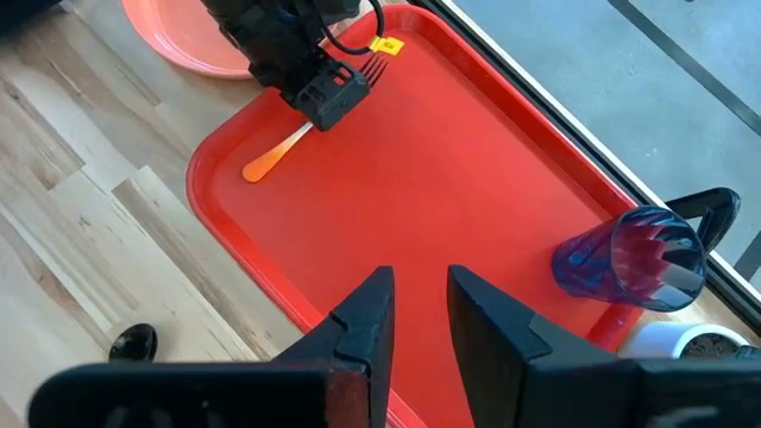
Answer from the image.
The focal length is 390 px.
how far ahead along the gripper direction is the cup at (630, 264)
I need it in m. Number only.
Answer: 0.247
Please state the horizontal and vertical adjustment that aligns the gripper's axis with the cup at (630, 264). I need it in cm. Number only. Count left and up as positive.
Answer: [-23.4, -12.6]
